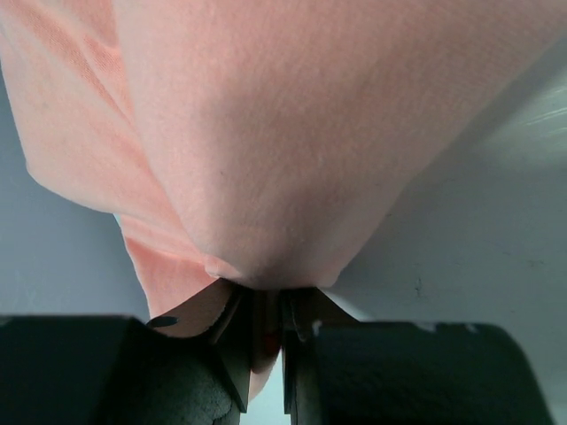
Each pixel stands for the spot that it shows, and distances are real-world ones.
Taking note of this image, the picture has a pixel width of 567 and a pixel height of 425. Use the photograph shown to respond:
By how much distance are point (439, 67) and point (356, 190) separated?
3.6 cm

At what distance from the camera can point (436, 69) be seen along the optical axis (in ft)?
0.235

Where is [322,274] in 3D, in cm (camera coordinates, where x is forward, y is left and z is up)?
(11.6, -1.3, -2.0)

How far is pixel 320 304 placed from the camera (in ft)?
0.284

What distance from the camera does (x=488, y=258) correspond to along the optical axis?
0.088m

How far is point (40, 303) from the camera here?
32.9 cm

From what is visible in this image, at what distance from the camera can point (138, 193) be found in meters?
0.167

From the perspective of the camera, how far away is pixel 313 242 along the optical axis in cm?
10.6

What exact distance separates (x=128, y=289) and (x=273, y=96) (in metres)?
0.345

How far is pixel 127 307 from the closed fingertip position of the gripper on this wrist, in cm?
28.1

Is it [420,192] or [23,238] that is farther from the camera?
[23,238]

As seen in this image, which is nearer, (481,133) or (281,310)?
(481,133)

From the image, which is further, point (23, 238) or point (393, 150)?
point (23, 238)

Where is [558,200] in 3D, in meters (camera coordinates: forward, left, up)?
(0.071, -0.057, 0.003)

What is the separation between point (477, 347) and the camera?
0.103 feet

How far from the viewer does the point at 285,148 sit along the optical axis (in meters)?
0.091

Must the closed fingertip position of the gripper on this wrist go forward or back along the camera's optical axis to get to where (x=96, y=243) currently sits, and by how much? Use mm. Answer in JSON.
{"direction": "forward", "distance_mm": 214}

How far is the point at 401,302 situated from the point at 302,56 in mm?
83

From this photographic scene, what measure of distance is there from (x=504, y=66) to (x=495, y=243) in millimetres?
41

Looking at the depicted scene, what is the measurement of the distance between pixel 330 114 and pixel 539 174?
0.046 meters

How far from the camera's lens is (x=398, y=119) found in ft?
0.263

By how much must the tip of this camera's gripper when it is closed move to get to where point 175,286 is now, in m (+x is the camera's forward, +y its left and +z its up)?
(0.025, 0.048, -0.018)

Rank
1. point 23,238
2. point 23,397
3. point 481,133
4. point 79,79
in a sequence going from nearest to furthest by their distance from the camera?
point 23,397 < point 481,133 < point 79,79 < point 23,238

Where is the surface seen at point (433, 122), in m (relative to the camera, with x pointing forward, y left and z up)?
(0.079, -0.035, 0.021)

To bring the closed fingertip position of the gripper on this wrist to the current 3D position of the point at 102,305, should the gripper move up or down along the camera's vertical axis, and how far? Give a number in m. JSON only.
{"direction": "down", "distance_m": 0.076}

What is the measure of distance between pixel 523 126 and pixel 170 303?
164 millimetres

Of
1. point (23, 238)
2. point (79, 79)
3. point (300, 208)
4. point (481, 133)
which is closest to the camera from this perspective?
point (481, 133)
